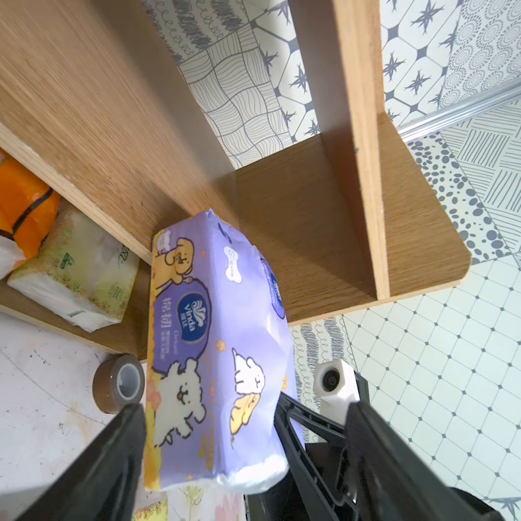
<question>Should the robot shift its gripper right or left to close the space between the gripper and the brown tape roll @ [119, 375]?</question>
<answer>left</answer>
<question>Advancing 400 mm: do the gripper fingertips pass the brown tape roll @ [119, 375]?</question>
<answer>yes</answer>
